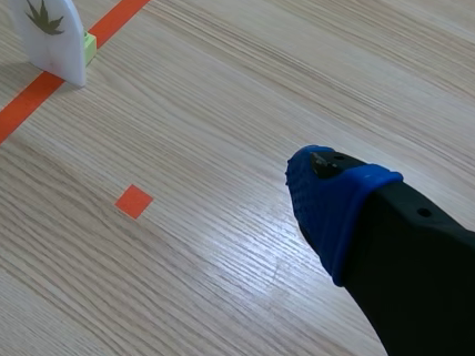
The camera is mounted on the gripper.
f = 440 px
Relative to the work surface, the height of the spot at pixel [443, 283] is 22 centimeters.
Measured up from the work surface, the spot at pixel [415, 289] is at 21 centimeters.
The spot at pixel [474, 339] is 22 centimeters above the work surface.
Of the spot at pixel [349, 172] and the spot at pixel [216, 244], the spot at pixel [349, 172] is higher.
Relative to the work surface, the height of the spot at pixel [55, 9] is 7 centimeters.
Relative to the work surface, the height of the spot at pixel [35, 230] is 0 centimeters.
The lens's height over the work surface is 29 centimeters.
